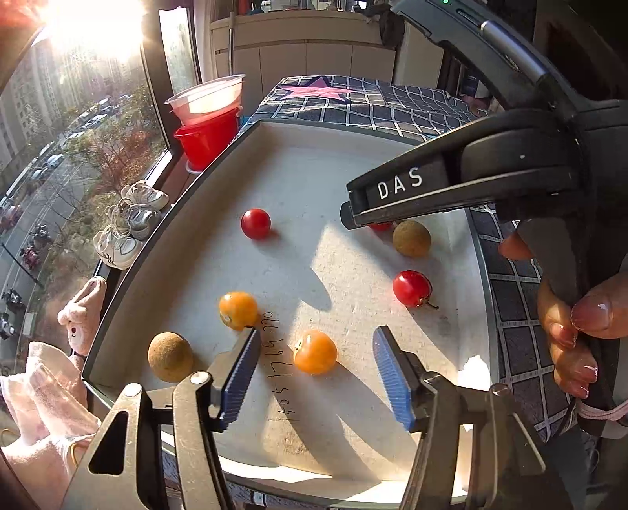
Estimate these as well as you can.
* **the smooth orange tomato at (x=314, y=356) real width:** 2.1 centimeters
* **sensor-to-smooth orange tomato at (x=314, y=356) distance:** 10.8 centimeters
